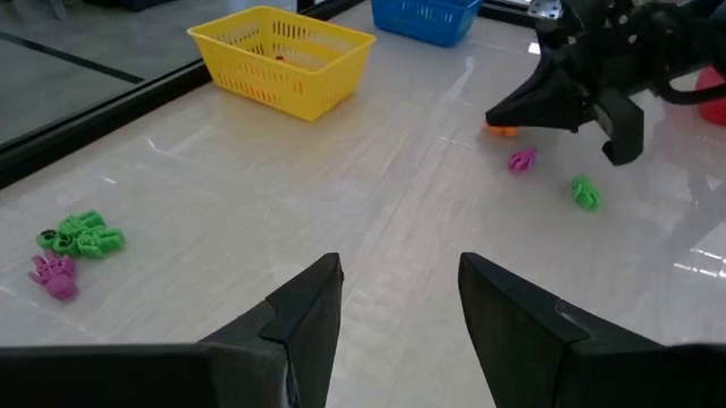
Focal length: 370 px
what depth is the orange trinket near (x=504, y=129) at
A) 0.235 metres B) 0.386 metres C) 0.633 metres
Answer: B) 0.386 metres
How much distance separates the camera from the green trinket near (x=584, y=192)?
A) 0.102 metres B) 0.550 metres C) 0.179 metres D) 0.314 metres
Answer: D) 0.314 metres
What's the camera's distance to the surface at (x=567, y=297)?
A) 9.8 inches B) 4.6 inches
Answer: A) 9.8 inches
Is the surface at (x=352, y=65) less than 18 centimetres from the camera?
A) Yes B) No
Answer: B) No
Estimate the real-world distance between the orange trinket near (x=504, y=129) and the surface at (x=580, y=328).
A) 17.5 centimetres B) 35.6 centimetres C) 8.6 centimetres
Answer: B) 35.6 centimetres
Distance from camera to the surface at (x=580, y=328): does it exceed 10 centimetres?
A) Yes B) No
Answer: B) No
